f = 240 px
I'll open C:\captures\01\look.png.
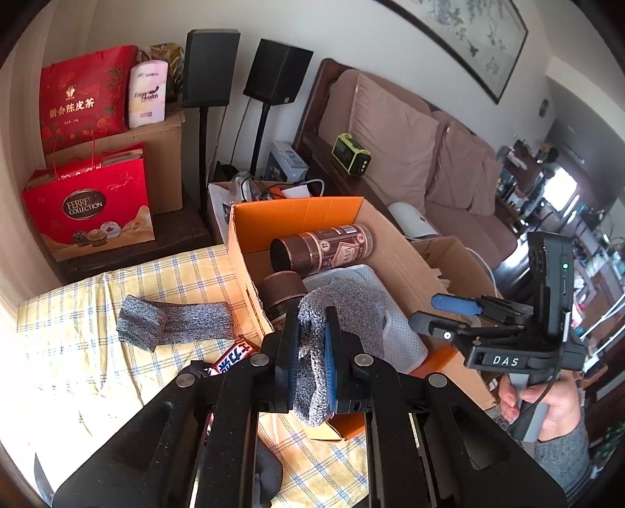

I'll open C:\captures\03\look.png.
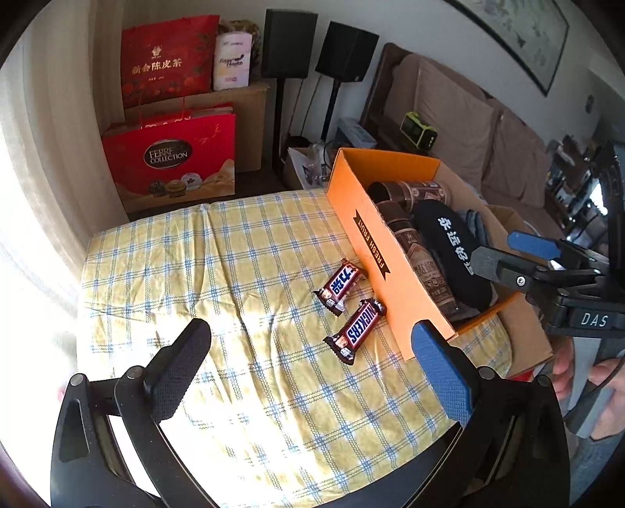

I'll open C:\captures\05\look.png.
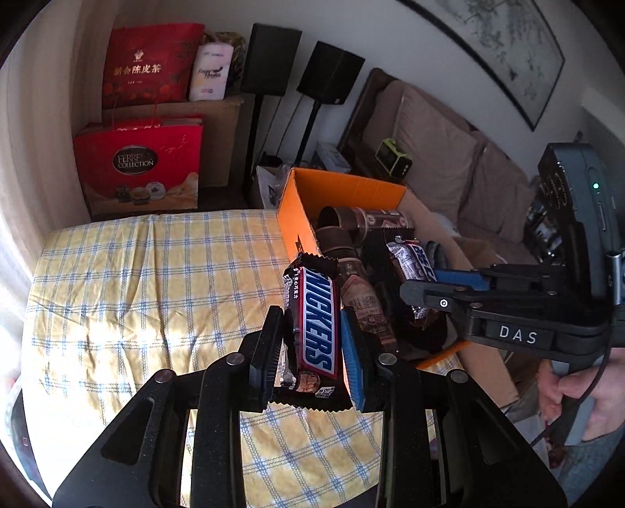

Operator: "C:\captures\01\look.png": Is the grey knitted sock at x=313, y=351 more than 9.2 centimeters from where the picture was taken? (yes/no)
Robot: Yes
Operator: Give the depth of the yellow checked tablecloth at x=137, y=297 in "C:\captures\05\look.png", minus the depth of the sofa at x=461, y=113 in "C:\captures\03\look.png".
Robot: -54.2 centimeters
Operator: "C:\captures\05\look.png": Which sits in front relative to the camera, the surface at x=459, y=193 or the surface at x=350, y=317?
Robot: The surface at x=350, y=317
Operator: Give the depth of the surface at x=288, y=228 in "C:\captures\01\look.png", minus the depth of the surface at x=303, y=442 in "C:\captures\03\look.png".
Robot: 20.3 centimeters
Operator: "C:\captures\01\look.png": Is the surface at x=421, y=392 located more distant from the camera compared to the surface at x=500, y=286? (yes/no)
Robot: No
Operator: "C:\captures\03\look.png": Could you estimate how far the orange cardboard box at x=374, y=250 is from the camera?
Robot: ~28.0 centimeters
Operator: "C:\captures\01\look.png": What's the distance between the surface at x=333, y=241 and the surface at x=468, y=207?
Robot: ~155.7 centimeters
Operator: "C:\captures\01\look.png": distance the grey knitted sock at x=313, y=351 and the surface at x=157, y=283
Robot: ~27.4 centimeters
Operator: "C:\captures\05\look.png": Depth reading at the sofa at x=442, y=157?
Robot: ~87.5 centimeters
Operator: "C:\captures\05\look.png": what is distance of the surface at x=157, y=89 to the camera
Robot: ~37.2 centimeters
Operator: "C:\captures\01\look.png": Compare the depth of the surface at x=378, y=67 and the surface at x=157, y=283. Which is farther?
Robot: The surface at x=378, y=67
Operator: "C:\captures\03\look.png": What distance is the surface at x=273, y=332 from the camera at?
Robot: ~24.6 centimeters
